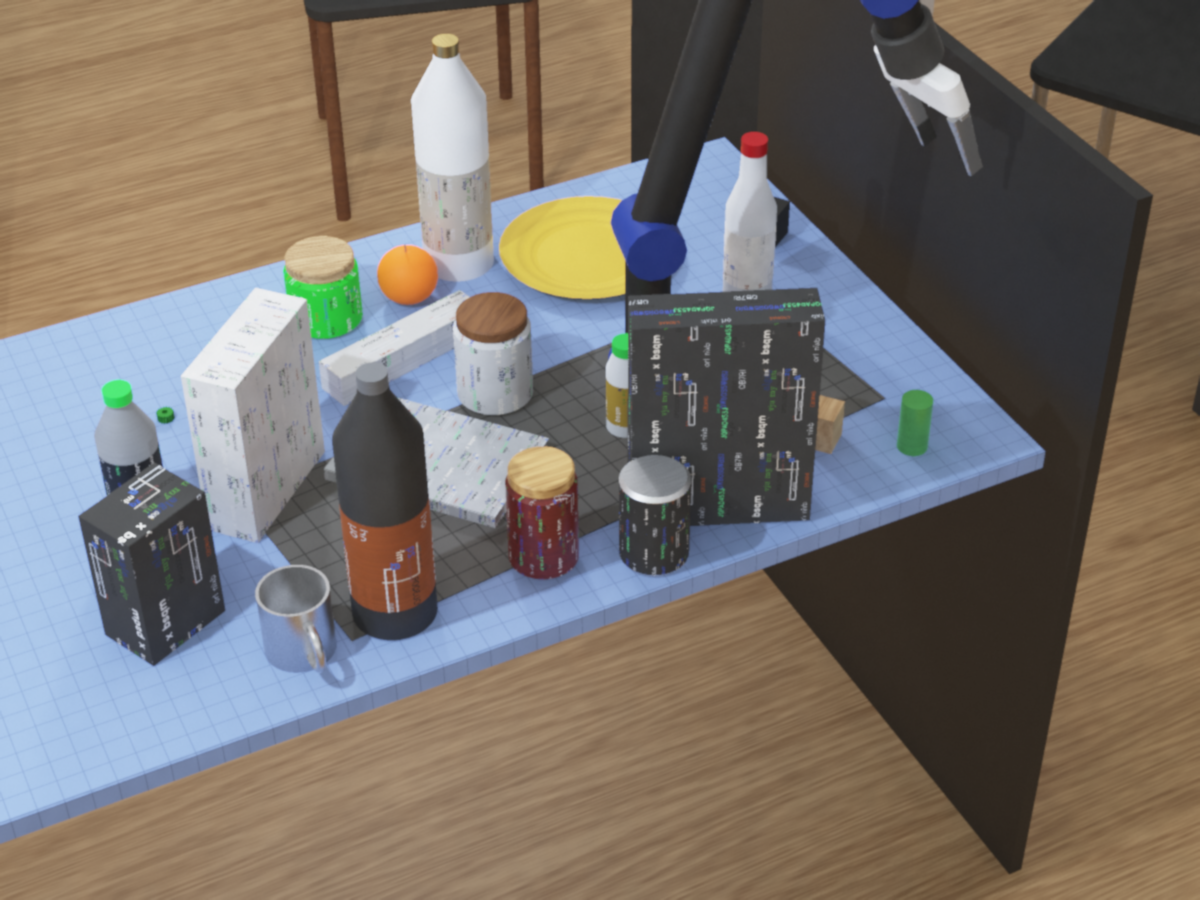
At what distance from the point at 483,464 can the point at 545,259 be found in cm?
41.0

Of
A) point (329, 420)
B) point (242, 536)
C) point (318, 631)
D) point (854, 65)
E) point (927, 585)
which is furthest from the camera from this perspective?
point (927, 585)

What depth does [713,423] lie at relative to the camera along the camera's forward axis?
2.16 metres

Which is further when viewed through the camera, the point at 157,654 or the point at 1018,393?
the point at 1018,393

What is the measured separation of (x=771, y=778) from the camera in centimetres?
299.3

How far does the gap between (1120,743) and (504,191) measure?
67.90 inches

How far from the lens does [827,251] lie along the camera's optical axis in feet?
8.66

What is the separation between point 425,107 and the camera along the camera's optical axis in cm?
245.1

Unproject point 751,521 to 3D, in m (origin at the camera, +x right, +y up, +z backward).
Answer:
(0.162, -0.077, -2.251)

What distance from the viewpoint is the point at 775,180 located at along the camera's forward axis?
2.87m

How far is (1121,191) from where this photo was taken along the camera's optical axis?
216.9 cm

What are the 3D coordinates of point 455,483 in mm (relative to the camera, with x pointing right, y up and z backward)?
(-157, -36, -2283)

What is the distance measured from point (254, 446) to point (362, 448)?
244mm

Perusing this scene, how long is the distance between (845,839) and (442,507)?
37.39 inches

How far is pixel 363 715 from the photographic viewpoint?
3.09m

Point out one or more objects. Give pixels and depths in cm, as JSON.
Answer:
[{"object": "can", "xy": [654, 515], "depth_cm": 213.5}, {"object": "mug", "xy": [296, 619], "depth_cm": 204.6}]

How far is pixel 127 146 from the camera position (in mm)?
4276

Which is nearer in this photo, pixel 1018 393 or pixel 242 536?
pixel 242 536
